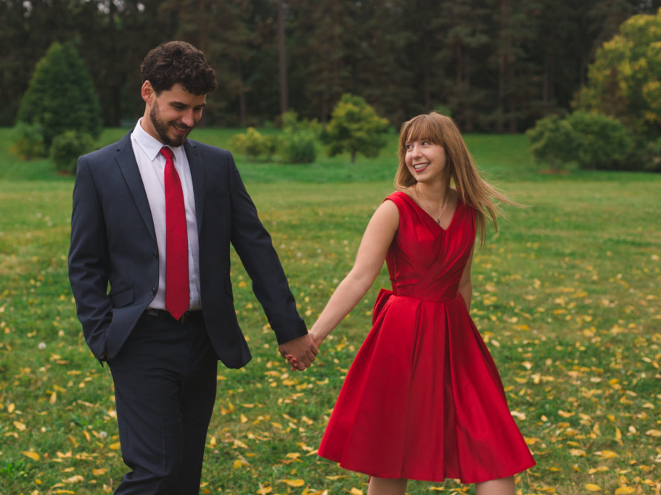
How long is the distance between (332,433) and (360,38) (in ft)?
205

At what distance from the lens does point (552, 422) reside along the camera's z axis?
626 centimetres

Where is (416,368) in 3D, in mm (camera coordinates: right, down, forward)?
(429, 608, 3551)

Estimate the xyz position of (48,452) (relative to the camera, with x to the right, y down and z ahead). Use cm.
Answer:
(-213, 156, 530)

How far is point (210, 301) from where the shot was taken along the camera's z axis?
3327 mm

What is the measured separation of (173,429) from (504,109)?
6552cm

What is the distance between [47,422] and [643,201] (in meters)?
21.7

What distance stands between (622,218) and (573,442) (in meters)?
14.6

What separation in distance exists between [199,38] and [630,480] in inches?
2132

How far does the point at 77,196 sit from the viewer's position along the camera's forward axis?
10.8ft

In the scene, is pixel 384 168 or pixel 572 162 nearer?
pixel 384 168

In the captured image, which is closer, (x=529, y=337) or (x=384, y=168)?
(x=529, y=337)

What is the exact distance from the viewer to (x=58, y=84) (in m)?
38.8

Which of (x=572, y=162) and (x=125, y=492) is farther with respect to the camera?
(x=572, y=162)

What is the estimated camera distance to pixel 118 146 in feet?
11.0

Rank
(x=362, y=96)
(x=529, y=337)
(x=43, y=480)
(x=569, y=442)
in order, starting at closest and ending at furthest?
1. (x=43, y=480)
2. (x=569, y=442)
3. (x=529, y=337)
4. (x=362, y=96)

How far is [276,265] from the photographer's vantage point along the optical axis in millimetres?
3598

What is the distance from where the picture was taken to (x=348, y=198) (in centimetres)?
2194

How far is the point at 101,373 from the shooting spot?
23.3 feet

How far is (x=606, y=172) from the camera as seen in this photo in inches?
1490

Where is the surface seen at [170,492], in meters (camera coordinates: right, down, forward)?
(-0.72, 1.11, 3.18)

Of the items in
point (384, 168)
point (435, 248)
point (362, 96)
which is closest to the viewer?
point (435, 248)

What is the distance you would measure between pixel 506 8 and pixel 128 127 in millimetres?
33214
